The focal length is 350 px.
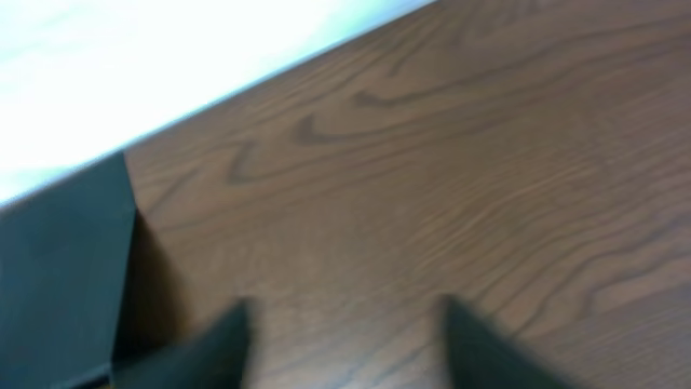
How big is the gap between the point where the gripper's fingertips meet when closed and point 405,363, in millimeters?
269

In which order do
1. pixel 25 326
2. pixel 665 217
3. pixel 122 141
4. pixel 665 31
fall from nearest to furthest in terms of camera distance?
pixel 665 217
pixel 665 31
pixel 25 326
pixel 122 141

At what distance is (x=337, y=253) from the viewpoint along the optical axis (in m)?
0.36

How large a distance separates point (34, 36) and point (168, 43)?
104 mm

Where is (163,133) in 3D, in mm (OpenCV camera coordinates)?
(-220, -72, 429)

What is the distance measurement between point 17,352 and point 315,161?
0.35 metres

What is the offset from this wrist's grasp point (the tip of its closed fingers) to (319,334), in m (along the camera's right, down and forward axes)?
(-0.023, 0.106, 0.251)

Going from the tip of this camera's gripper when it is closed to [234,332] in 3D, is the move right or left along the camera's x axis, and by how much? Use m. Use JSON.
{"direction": "left", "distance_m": 0.027}

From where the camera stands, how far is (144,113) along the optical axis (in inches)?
16.22

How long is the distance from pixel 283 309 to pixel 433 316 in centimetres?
14.9

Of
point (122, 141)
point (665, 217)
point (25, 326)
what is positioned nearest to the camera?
point (665, 217)

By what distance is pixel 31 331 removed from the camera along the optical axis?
0.35 m

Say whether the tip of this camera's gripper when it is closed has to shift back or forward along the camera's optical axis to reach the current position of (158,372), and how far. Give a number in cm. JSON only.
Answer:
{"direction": "back", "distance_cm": 3.4}

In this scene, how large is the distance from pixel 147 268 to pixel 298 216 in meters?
0.19

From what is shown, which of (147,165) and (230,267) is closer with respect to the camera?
(230,267)

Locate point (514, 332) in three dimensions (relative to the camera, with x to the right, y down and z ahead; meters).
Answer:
(0.155, 0.126, 0.312)

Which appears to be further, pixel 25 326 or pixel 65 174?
pixel 65 174

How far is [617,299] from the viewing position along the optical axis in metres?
0.30

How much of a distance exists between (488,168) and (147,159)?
1.283 ft

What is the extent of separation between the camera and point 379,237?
1.157ft

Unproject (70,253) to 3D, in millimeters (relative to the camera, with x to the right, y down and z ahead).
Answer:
(-317, 71, 405)

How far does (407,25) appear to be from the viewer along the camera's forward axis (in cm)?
39.1

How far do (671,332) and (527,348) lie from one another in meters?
0.11

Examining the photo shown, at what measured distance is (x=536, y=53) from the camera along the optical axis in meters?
0.36

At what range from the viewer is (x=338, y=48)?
0.40 meters

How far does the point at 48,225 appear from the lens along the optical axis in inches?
17.06

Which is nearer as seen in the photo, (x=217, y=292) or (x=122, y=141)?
(x=217, y=292)
